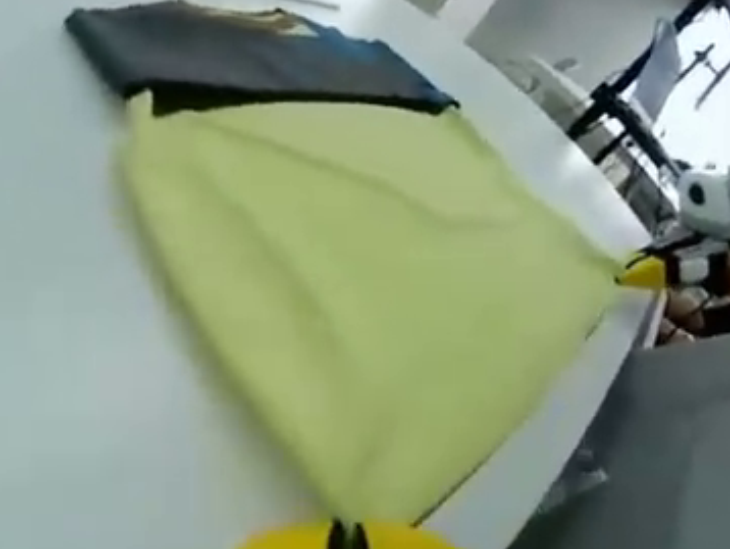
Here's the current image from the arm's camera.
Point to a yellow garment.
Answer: [355, 280]
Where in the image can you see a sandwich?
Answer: not in view
